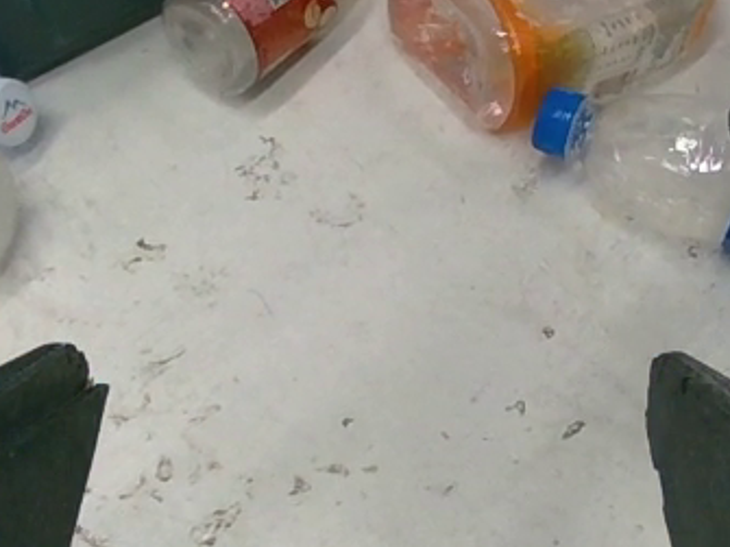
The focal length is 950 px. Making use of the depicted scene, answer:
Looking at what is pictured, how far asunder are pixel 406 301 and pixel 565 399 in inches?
3.19

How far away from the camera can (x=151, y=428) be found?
15.63 inches

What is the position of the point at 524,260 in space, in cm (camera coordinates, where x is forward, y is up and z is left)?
(42.3, 0.6, -7.2)

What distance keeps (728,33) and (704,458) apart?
1.364ft

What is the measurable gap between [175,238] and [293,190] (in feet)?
0.195

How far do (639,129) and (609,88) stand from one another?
0.042 metres

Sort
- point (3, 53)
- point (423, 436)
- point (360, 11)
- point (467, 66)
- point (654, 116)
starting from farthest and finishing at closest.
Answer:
point (360, 11)
point (3, 53)
point (467, 66)
point (654, 116)
point (423, 436)

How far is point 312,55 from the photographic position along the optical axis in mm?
492

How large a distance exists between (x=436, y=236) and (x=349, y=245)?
4.0cm

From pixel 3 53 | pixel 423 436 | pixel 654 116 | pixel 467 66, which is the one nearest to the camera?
pixel 423 436

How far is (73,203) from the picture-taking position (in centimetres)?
45.7

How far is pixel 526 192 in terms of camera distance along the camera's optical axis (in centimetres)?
44.0

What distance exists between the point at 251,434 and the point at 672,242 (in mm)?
205

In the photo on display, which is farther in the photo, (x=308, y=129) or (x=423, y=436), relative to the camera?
(x=308, y=129)

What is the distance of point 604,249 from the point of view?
1.388ft

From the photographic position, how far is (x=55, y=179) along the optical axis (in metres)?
0.465

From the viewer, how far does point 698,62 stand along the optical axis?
0.472 m

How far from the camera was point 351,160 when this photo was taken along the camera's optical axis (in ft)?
1.501

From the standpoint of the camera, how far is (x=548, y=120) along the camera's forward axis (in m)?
0.418

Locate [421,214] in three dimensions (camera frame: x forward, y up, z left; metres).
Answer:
(0.439, 0.028, -0.027)

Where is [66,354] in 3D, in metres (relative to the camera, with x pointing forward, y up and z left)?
(0.141, -0.012, 0.044)

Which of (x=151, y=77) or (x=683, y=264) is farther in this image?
(x=151, y=77)

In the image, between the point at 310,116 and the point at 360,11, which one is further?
the point at 360,11
